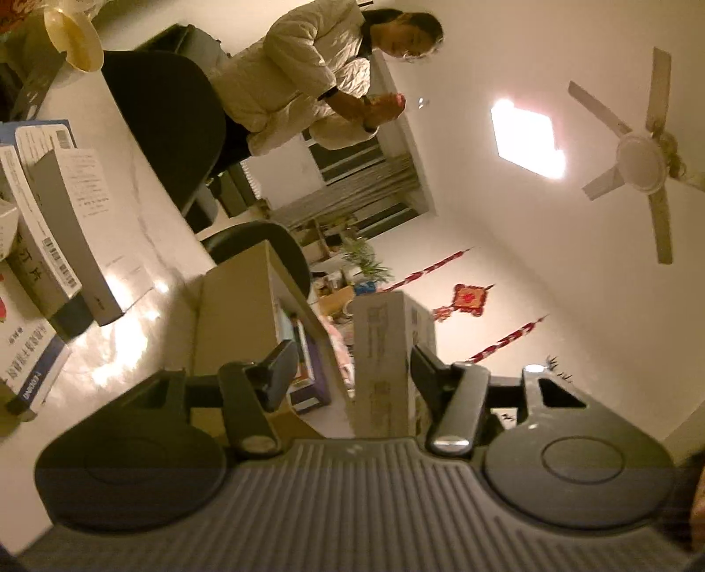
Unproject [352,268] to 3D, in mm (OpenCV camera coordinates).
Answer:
(-22, -53, 3905)

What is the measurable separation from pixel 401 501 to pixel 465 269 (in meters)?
3.74

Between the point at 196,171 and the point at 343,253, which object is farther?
the point at 343,253

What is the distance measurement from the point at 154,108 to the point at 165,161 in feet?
0.44

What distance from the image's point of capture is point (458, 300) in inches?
129.87

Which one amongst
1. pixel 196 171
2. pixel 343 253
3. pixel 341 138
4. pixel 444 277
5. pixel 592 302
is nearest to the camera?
pixel 196 171

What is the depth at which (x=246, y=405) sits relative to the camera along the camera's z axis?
0.07m

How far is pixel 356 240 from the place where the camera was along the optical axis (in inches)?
171.31

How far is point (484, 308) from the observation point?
309.0 centimetres

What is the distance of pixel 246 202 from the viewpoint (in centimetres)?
303.4

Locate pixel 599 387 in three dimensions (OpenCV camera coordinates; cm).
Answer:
(199.2, 93.4, 200.0)

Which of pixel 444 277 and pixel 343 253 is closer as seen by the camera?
pixel 444 277

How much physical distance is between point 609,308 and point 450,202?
254.8cm

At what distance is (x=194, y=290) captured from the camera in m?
0.42

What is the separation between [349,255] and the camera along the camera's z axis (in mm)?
4117

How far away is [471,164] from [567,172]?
1372mm

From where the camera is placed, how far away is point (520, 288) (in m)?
3.05

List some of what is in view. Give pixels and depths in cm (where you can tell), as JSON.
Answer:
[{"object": "dark chair", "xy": [172, 119], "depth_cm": 63.1}, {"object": "pale padded jacket", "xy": [304, 88], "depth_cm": 73.3}, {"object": "desk", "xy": [128, 185], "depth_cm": 33.8}, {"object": "cardboard storage box", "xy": [229, 317], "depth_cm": 36.8}, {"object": "white medicine box", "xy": [383, 365]}]
